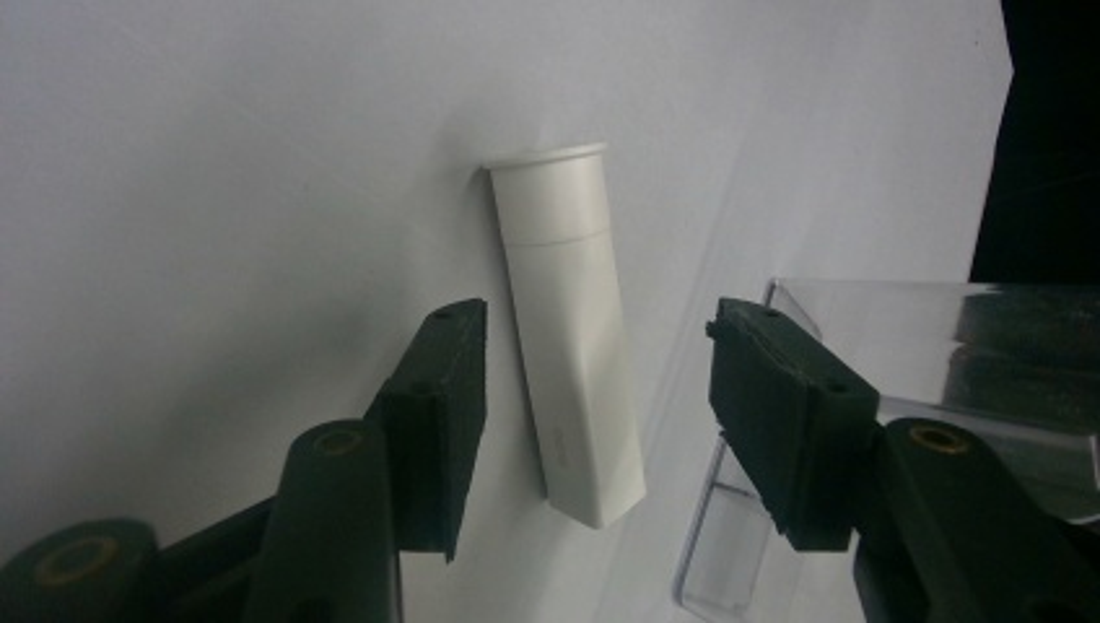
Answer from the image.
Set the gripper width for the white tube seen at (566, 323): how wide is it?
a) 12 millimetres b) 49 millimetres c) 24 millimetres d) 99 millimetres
c
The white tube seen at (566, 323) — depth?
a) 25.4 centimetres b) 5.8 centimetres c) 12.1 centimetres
c
